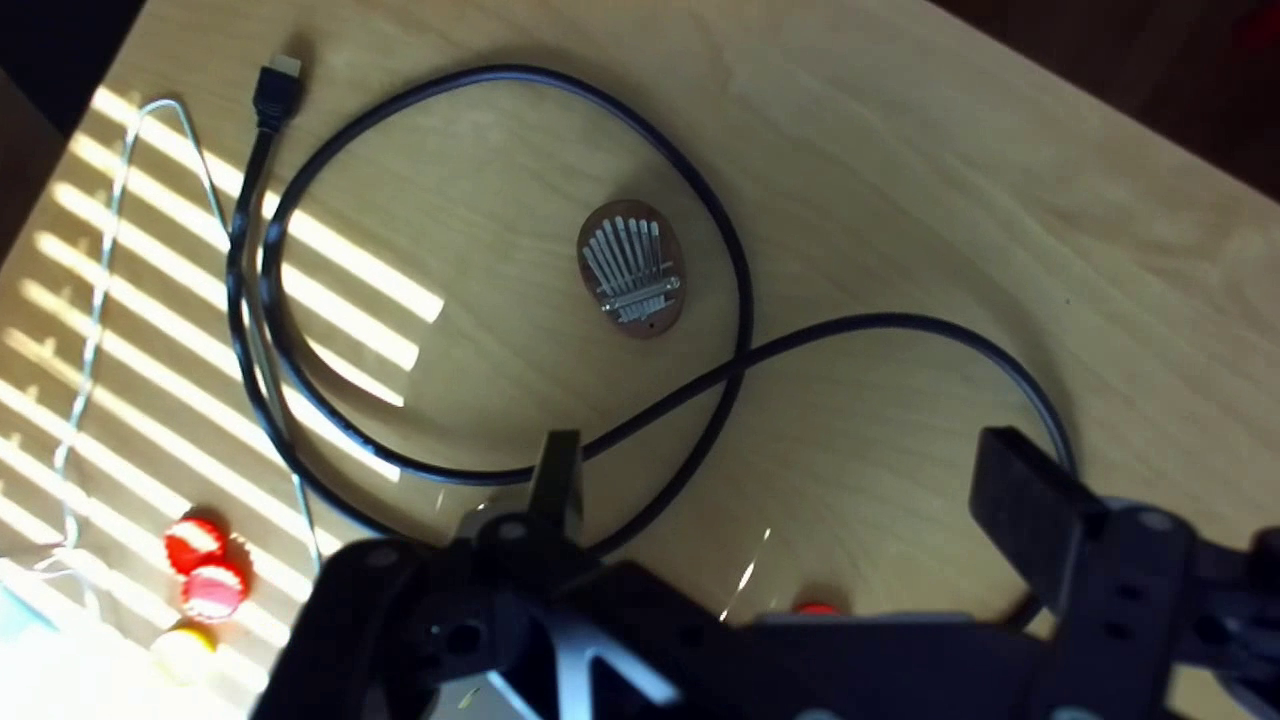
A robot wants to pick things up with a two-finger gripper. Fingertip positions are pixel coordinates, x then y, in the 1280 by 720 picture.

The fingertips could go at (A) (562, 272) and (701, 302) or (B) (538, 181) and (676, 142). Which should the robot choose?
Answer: A

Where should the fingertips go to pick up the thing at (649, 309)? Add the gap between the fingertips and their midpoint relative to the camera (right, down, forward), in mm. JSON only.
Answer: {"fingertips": [[565, 289], [703, 253]], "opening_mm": 73, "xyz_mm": [-6, -48, 372]}

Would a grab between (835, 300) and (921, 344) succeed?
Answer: No

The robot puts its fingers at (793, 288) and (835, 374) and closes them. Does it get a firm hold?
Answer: Yes

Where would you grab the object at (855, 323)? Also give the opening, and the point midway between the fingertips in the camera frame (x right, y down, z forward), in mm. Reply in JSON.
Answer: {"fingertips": [[826, 297], [826, 360]], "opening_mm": 32, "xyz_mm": [90, -18, 366]}

